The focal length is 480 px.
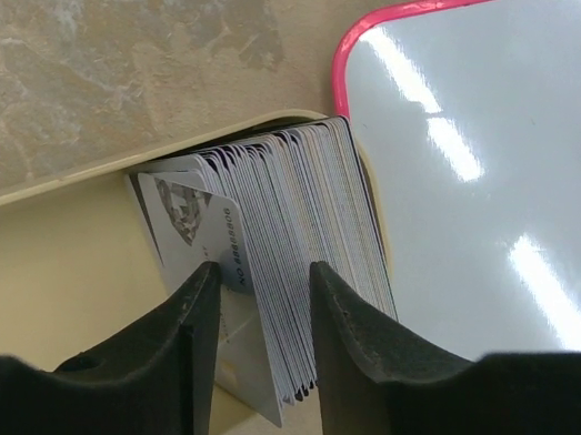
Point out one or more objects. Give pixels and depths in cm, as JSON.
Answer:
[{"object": "tan tray", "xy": [11, 195], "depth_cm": 15.5}, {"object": "whiteboard", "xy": [546, 147], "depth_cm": 19.2}, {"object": "credit cards", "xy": [300, 202], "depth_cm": 15.5}]

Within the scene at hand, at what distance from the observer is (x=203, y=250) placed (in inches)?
6.18

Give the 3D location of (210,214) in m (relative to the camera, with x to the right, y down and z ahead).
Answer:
(-0.024, -0.001, 0.145)

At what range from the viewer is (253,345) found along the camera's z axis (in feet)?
0.513

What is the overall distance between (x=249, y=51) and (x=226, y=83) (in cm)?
1.8

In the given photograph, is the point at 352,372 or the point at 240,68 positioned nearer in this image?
the point at 352,372

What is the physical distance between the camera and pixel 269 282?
0.492 feet

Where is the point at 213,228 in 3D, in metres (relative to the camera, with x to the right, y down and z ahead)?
(-0.024, 0.003, 0.147)

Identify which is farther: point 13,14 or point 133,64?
point 133,64

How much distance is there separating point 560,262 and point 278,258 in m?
0.122

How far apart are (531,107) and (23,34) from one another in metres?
0.187

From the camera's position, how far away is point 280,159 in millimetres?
151

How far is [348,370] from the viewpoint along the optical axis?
7.2 cm

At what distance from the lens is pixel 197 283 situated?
120 mm

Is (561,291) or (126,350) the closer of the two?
(126,350)

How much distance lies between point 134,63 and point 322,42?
86 mm

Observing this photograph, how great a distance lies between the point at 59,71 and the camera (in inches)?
6.50

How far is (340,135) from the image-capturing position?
0.540 feet
